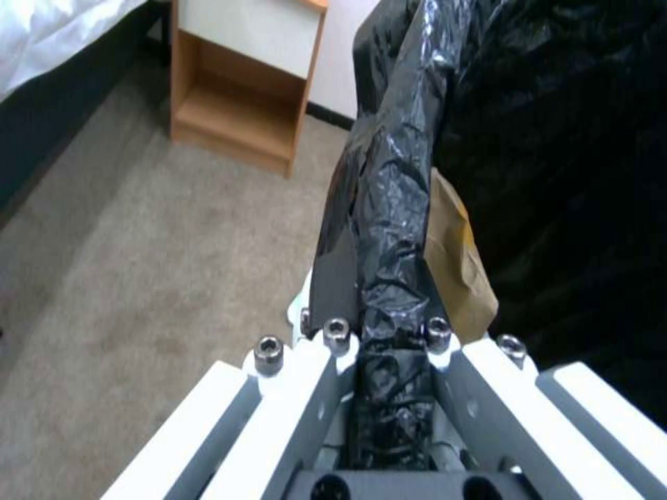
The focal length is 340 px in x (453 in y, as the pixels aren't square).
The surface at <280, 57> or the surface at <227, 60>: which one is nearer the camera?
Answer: surface at <280, 57>
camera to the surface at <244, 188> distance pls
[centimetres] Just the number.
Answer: 104.3
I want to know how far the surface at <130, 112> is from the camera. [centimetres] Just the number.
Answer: 103.4
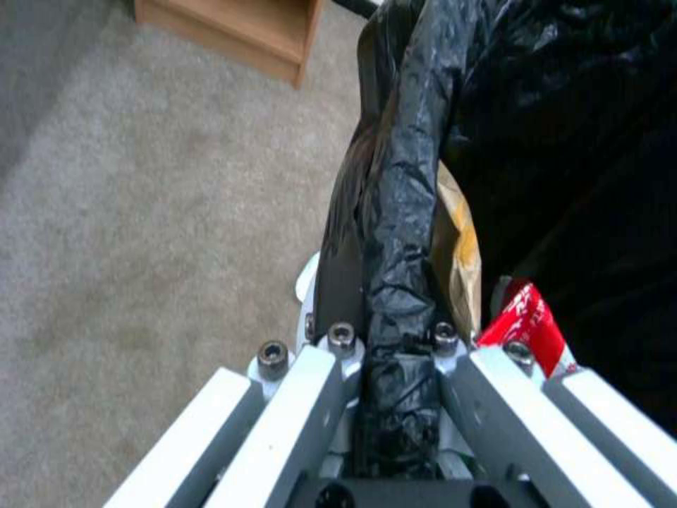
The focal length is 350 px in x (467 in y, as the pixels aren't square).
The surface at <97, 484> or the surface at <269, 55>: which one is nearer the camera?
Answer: surface at <97, 484>
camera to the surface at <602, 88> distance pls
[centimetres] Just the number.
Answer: 19.0
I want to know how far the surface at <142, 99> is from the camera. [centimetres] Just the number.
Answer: 68.4
